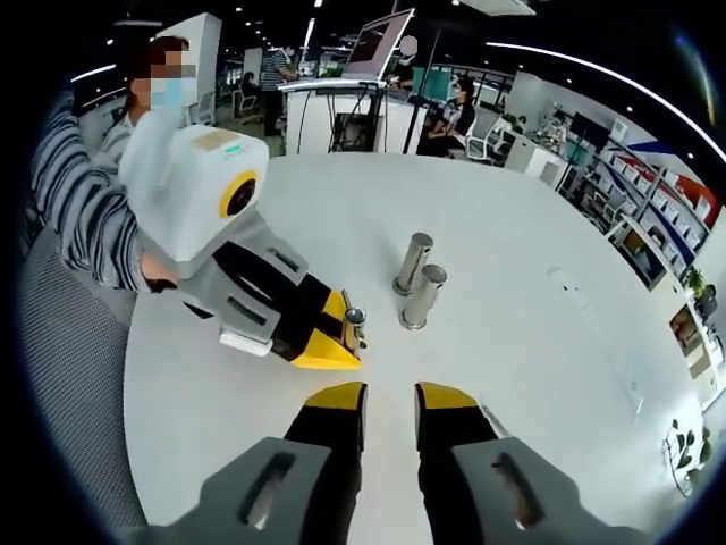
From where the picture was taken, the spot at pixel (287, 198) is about 33.6 cm away.
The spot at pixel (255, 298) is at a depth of 13.1 cm.
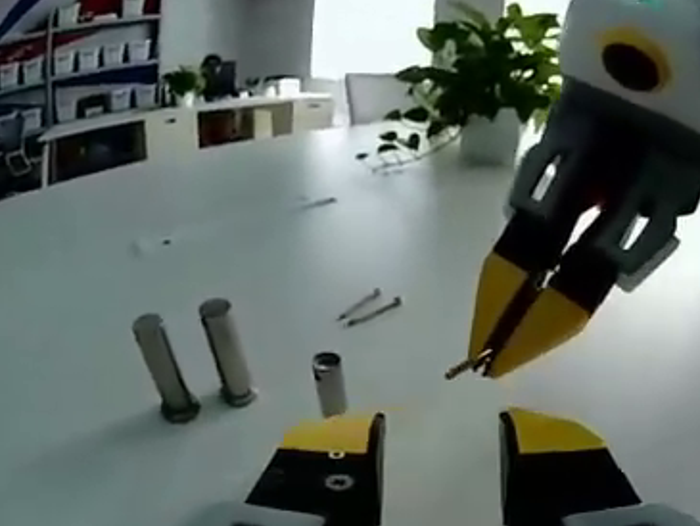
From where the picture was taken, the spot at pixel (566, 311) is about 13.9 cm away.
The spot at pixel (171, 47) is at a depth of 428.5 cm.
